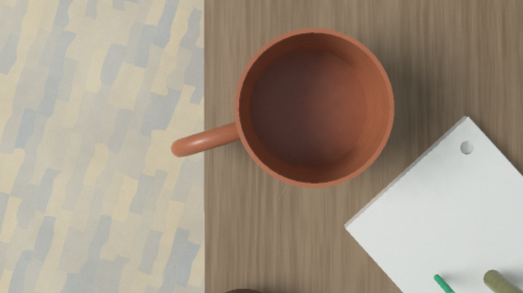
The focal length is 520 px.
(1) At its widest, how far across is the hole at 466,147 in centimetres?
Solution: 0.8
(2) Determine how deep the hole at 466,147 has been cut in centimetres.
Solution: 0.7
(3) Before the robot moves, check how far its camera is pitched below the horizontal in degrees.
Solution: 85
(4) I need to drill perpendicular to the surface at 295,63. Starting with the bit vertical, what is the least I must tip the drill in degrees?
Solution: 0
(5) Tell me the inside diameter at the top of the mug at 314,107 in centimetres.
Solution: 7.4
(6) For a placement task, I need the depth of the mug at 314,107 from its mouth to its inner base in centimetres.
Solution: 7.0
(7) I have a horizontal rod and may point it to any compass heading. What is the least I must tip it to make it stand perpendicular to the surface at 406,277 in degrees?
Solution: 90
